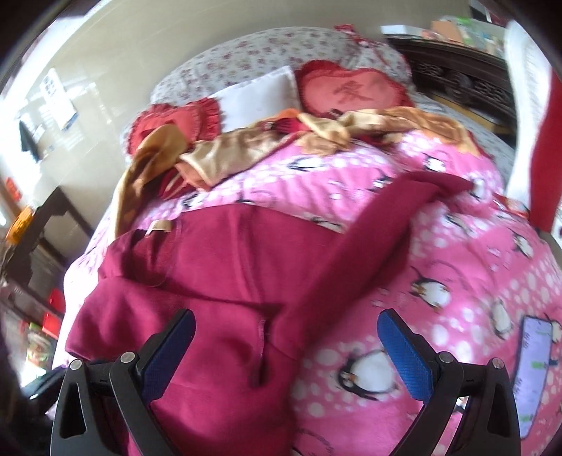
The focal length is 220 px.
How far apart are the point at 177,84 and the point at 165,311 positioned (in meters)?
0.871

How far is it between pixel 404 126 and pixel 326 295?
0.388 meters

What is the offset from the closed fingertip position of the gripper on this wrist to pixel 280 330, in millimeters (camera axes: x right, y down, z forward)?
(-3, 29, 37)

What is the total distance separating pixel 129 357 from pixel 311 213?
21.2 cm

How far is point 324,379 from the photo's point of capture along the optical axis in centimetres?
16.4

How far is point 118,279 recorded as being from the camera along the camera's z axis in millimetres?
246

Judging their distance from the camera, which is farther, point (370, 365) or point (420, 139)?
point (420, 139)

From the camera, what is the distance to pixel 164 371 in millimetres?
70

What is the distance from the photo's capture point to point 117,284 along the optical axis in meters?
0.241

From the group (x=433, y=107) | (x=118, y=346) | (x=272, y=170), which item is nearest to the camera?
(x=118, y=346)

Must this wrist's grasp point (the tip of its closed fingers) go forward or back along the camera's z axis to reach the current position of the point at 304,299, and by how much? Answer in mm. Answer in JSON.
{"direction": "forward", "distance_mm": 41}

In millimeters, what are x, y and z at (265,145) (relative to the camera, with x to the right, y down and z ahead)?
(-31, -181, 346)

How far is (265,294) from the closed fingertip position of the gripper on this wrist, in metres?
0.080

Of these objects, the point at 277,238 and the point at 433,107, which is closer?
the point at 277,238

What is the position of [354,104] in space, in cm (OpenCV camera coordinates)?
(23.4, -47.2, 56.1)

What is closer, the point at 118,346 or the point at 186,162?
the point at 118,346

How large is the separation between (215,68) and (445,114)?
0.879m

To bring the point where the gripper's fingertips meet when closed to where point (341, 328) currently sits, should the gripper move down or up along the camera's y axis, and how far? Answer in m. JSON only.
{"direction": "down", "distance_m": 0.035}

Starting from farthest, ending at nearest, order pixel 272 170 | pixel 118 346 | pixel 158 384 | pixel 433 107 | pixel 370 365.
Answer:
pixel 433 107 → pixel 272 170 → pixel 118 346 → pixel 370 365 → pixel 158 384

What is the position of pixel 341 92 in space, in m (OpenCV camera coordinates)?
(0.202, -0.538, 0.579)

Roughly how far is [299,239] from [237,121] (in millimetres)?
573

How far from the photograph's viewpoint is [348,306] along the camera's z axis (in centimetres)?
18.2

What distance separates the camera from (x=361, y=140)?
36.6 cm

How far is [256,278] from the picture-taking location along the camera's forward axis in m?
0.212

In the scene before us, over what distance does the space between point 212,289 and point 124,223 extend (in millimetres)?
246

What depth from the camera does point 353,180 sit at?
25.6cm

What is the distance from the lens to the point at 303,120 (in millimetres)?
343
